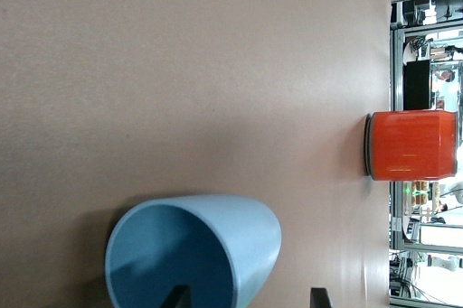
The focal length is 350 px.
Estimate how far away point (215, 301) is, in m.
0.20
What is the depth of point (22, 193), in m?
0.15
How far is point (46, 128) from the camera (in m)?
0.16
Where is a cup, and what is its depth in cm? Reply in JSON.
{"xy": [182, 241], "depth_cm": 22.7}
